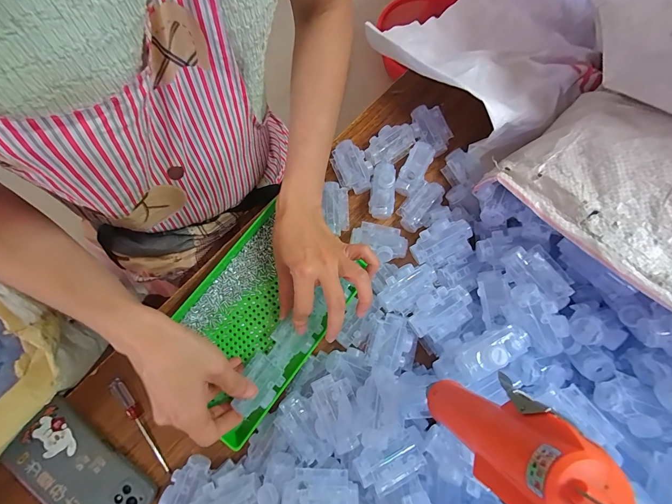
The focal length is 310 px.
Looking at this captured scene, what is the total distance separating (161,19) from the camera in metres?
0.201

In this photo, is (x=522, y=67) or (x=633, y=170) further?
(x=522, y=67)

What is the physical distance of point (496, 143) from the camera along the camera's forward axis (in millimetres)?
422

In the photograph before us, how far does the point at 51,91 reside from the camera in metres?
0.173

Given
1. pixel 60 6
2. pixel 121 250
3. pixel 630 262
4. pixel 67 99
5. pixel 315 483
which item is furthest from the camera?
pixel 121 250

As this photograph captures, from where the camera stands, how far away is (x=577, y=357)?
30.2 cm

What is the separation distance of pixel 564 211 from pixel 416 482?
29.1cm

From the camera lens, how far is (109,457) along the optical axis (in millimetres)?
342

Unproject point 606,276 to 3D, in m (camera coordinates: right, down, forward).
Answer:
(0.241, 0.021, 0.280)

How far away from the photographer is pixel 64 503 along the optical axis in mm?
329

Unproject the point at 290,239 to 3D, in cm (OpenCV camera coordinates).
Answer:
(-4.7, -1.3, 32.5)

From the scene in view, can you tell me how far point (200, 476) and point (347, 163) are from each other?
39.2cm

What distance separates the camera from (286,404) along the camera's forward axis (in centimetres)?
33.1

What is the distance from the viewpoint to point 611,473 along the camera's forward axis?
12.1cm

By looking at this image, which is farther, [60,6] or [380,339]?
[380,339]

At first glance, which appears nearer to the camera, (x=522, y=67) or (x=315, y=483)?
(x=315, y=483)

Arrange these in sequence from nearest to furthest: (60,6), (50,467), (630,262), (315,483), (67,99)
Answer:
(60,6) < (67,99) < (630,262) < (315,483) < (50,467)

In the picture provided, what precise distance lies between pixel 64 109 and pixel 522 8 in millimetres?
592

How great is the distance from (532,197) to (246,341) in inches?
13.62

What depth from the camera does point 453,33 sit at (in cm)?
46.4

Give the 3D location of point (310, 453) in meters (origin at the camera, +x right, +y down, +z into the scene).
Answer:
(-0.026, 0.203, 0.316)

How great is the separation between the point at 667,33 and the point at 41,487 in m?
0.719

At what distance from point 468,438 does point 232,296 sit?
0.930ft
